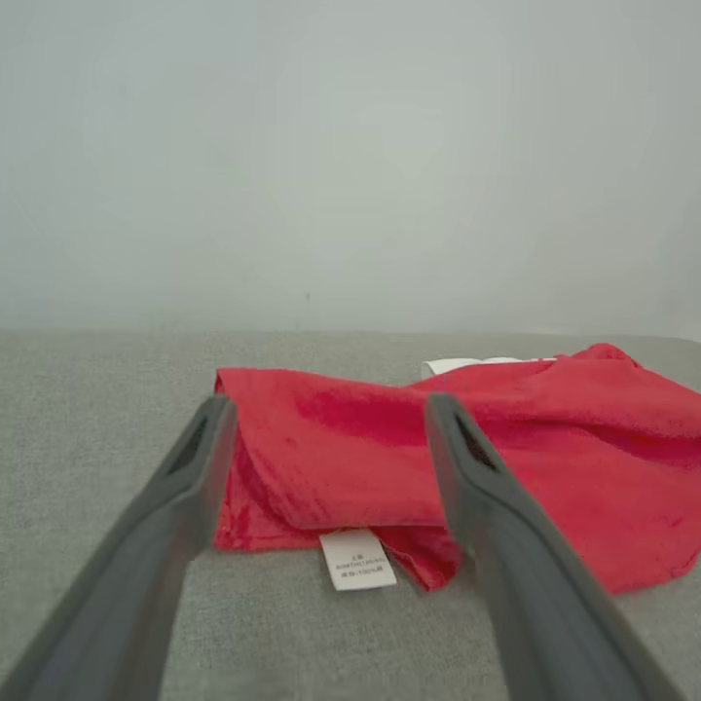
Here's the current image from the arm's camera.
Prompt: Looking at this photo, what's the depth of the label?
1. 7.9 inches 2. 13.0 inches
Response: 1. 7.9 inches

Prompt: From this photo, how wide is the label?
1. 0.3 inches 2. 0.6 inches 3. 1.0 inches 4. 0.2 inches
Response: 3. 1.0 inches

